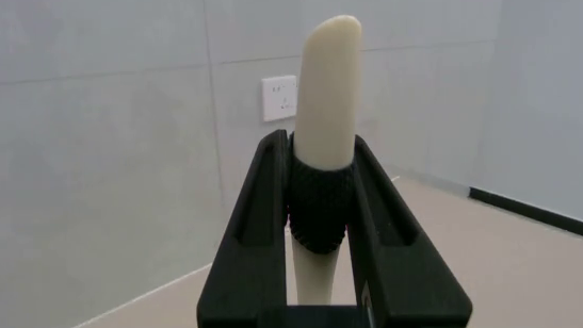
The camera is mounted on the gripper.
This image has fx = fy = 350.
1. Estimate the distance between the camera and point x=75, y=88.
[1] 0.41 m
[2] 0.60 m
1
2. does point x=58, y=309 exceed 1 m in distance from the camera
[1] No
[2] Yes
1
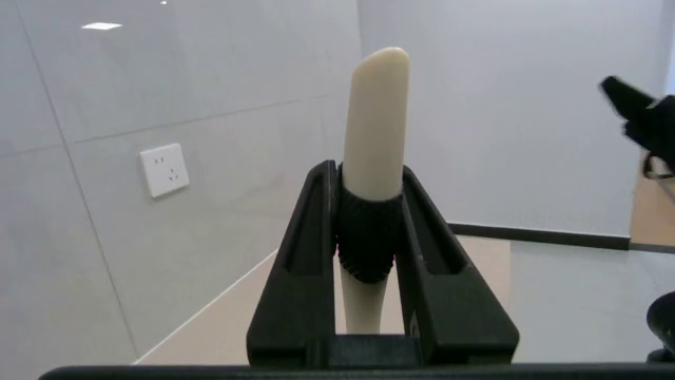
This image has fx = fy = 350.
3. Estimate the distance between the camera and point x=370, y=306.
[1] 0.19 m
[2] 0.11 m
2
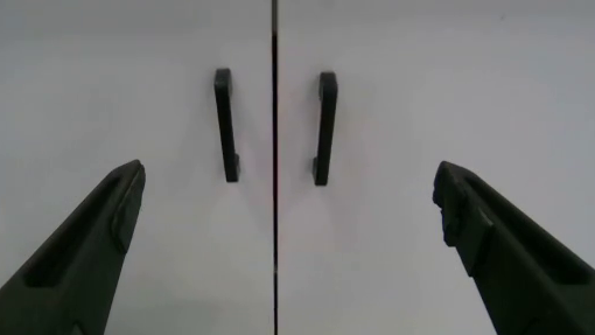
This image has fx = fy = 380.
4. Estimate the distance between the camera and point x=264, y=270.
[1] 0.21 m
[2] 0.46 m
2
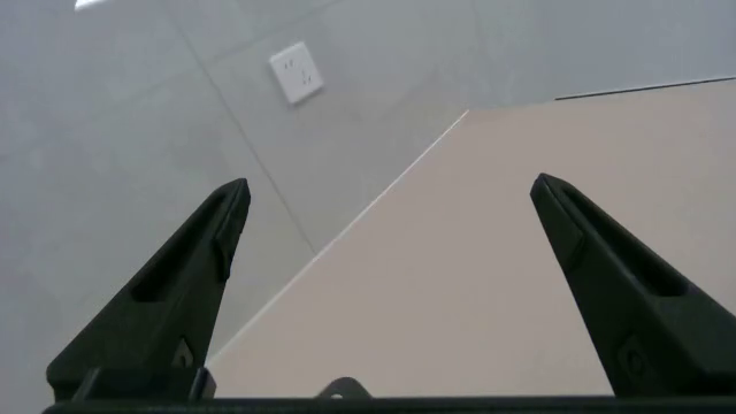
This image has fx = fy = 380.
5. Estimate the distance between the camera and point x=84, y=311.
[1] 1.01 m
[2] 0.50 m
2
